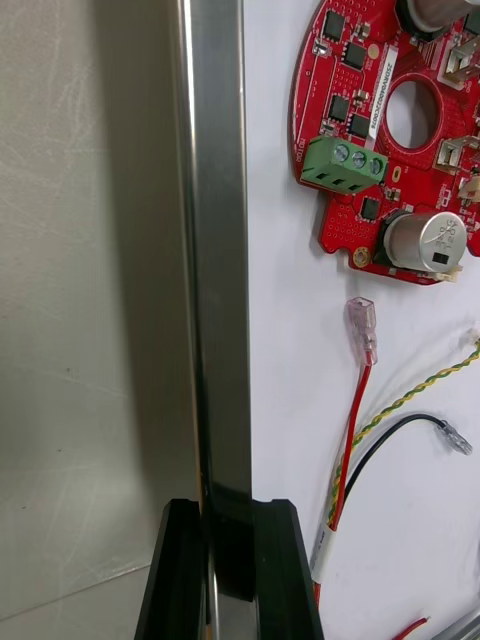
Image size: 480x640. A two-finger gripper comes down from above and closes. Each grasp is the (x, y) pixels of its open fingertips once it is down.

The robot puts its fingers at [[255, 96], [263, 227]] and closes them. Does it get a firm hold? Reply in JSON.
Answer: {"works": false, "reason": "misses"}

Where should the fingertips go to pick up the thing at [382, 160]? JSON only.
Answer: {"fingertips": [[316, 225], [354, 108]]}

